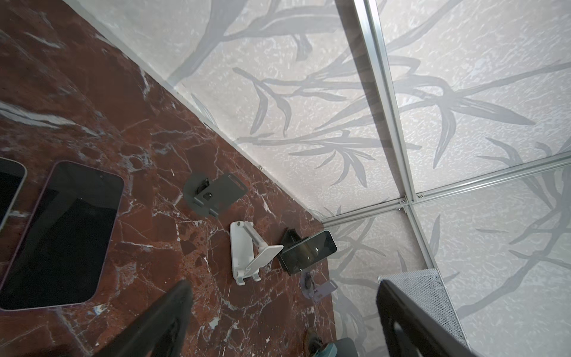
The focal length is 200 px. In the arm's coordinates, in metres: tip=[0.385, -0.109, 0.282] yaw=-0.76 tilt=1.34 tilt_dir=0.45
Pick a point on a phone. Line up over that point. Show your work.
Phone: pixel (52, 275)
Where the gripper would land: (64, 328)
Gap right in the image: about -0.034 m
Gap up in the image: about 0.040 m
Image right, in the arm's axes = (cos(yaw), sin(yaw)) = (cos(-0.76), sin(-0.76)) = (0.725, -0.689)
Image up, in the arm's axes = (-sin(yaw), cos(yaw)) = (0.689, 0.725)
Move = gap right * image right + gap up * image up = -0.034 * (0.725, -0.689) + 0.040 * (0.689, 0.725) = (0.003, 0.052) m
Target = tip + move = (0.385, -0.109) + (0.003, 0.052) = (0.388, -0.057) m
Length of the move = sqrt(0.003^2 + 0.052^2) = 0.052 m
Lined up already (within 0.02 m)? 0.052 >= 0.02, so no
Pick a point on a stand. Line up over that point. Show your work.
Stand: pixel (238, 232)
Where the gripper would land: (64, 328)
Gap right in the image: about 0.212 m
Gap up in the image: about 0.176 m
Image right, in the arm's axes = (cos(yaw), sin(yaw)) = (cos(-0.76), sin(-0.76)) = (0.725, -0.689)
Image up, in the arm's axes = (-sin(yaw), cos(yaw)) = (0.689, 0.725)
Move = gap right * image right + gap up * image up = 0.212 * (0.725, -0.689) + 0.176 * (0.689, 0.725) = (0.275, -0.018) m
Target = tip + move = (0.385, -0.109) + (0.275, -0.018) = (0.660, -0.127) m
Length of the move = sqrt(0.275^2 + (-0.018)^2) = 0.276 m
Lined up already (within 0.02 m)? 0.276 >= 0.02, so no
